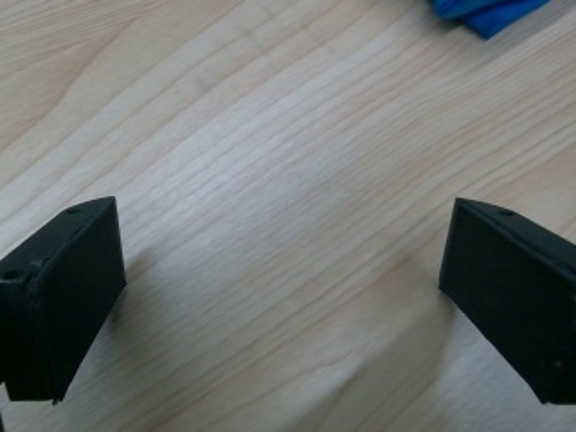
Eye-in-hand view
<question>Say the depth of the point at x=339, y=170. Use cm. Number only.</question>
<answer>11.7</answer>
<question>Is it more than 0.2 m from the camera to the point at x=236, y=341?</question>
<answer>No</answer>
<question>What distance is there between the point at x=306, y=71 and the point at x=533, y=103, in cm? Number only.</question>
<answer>7.5</answer>
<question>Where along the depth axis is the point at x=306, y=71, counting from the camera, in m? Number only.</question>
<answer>0.133</answer>
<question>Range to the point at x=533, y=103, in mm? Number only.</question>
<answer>136</answer>
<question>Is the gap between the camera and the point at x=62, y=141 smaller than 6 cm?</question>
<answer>No</answer>
